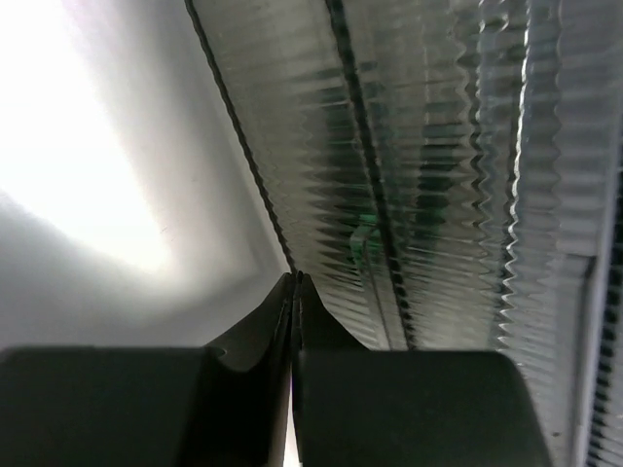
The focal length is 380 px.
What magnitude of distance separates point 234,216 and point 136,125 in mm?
42

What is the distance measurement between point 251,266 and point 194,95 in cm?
6.2

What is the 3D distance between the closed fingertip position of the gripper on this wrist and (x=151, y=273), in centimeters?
5.3

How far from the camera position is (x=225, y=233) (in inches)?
5.30

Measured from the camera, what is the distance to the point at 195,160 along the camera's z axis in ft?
0.405

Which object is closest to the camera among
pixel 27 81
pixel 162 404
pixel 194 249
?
pixel 162 404

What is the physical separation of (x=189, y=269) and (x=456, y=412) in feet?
0.383

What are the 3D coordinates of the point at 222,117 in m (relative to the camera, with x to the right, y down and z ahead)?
(-0.029, -0.039, 0.122)

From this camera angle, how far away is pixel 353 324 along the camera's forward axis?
140 mm

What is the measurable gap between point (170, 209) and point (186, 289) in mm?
30

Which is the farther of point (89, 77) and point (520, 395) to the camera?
point (89, 77)

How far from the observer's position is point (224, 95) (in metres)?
0.118

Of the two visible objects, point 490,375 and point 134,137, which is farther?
point 134,137

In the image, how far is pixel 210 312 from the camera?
14.4 centimetres

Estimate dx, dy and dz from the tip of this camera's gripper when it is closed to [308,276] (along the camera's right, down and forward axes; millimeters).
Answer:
(5, -3, -11)

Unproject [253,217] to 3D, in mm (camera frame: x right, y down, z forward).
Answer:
(-21, -8, 136)

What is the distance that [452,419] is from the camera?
30 mm

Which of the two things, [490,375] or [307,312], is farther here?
[307,312]

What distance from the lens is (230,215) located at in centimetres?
13.3

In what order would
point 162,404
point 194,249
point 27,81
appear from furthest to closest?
point 194,249 → point 27,81 → point 162,404

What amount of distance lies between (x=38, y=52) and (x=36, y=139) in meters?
0.022

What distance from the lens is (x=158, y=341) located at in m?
0.140

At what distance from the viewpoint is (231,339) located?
0.083 metres

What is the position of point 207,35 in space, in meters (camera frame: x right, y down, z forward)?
(-0.030, -0.059, 0.109)

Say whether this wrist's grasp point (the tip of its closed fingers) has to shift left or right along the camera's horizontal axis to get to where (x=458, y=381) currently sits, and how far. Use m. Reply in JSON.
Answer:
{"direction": "right", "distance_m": 0.019}
